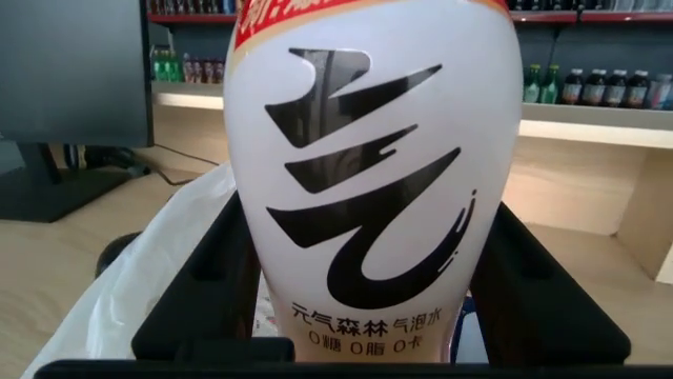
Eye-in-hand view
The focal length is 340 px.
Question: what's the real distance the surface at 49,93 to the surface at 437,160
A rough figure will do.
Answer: Roughly 66 centimeters.

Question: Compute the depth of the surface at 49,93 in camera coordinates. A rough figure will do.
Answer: Roughly 53 centimeters.

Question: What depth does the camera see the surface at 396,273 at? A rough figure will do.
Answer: Roughly 8 centimeters.

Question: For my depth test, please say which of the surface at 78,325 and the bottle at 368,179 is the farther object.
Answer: The surface at 78,325.

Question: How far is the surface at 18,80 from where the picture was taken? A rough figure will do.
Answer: Roughly 53 centimeters.

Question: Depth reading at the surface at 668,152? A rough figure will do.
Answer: Roughly 42 centimeters.

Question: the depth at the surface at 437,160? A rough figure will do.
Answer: Roughly 7 centimeters.

